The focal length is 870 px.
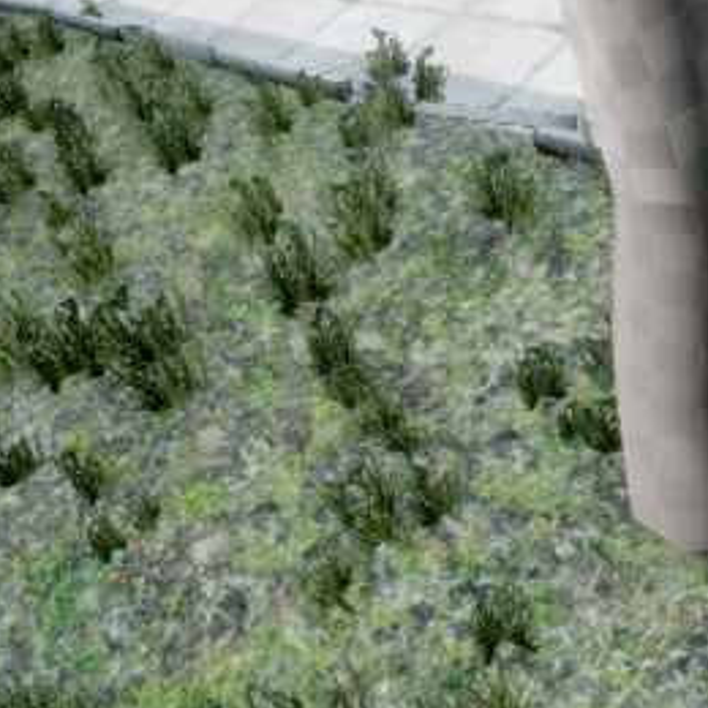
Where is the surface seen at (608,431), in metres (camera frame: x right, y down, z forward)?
(0.91, 0.28, 3.31)

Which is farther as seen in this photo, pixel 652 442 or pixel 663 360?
pixel 652 442

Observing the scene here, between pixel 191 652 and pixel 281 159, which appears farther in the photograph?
pixel 281 159

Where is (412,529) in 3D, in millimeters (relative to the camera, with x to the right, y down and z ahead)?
(209, 672, 3435)

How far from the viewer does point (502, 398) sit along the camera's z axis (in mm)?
3727

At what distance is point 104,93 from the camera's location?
266 inches

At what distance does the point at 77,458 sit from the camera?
4.23 m

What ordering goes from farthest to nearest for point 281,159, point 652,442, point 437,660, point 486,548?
point 281,159, point 486,548, point 437,660, point 652,442

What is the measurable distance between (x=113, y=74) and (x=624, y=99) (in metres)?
5.63

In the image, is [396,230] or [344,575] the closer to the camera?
[344,575]

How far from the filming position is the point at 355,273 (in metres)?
4.53

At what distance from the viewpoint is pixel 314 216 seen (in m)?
4.97

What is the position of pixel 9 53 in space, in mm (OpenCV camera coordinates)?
(-3315, -2888, 7951)

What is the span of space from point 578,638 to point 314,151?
344 cm

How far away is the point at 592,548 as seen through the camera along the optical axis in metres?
3.18

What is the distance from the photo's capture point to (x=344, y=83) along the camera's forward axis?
18.4 ft

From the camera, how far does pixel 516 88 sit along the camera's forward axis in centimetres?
521

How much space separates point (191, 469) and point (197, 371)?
62 centimetres

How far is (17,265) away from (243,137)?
1744mm

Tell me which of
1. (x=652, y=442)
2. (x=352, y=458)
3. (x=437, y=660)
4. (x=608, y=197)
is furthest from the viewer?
(x=608, y=197)

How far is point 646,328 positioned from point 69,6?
309 inches

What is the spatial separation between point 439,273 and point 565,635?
6.26ft

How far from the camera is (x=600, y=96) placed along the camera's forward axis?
2.08m
